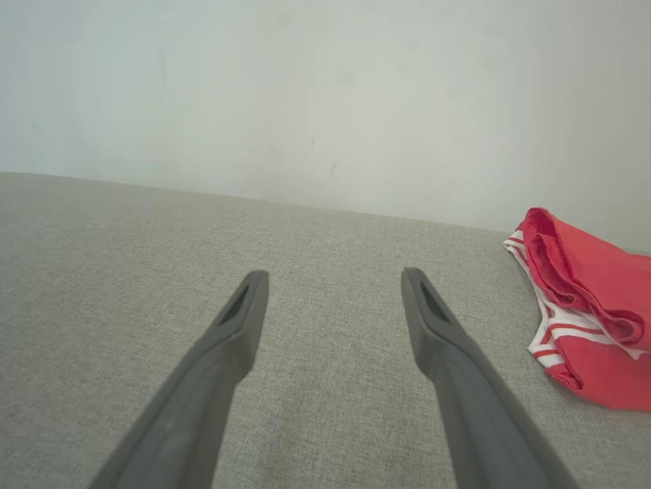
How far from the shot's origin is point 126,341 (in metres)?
0.190

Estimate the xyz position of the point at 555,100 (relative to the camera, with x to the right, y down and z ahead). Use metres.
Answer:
(0.283, -0.178, 0.398)

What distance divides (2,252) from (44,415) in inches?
6.95

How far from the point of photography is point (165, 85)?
1.733 ft

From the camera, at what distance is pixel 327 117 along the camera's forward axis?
1.592 feet

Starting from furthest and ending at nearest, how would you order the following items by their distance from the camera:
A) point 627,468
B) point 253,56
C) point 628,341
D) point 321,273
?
point 253,56
point 321,273
point 628,341
point 627,468

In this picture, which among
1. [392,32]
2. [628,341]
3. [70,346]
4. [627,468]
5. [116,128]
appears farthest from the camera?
[116,128]

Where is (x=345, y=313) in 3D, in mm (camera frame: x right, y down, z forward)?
(13, 45, 213)

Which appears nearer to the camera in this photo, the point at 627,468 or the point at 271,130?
the point at 627,468

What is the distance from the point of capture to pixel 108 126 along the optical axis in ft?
1.938

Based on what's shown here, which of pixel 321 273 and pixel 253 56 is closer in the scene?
pixel 321 273

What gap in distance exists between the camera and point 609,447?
14.0 centimetres

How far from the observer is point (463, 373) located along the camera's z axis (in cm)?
6.9

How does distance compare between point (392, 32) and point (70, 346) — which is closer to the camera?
point (70, 346)

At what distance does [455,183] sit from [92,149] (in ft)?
2.053

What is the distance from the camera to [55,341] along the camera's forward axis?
0.190 meters

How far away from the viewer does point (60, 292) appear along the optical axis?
0.732 ft

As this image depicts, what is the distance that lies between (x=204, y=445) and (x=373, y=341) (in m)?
0.141

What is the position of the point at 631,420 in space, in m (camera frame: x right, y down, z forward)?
(0.160, 0.092, 0.151)

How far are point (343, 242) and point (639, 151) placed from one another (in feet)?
1.348

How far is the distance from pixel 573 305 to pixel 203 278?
0.817 feet

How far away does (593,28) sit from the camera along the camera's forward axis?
1.173 feet

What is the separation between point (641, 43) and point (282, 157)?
1.534 feet
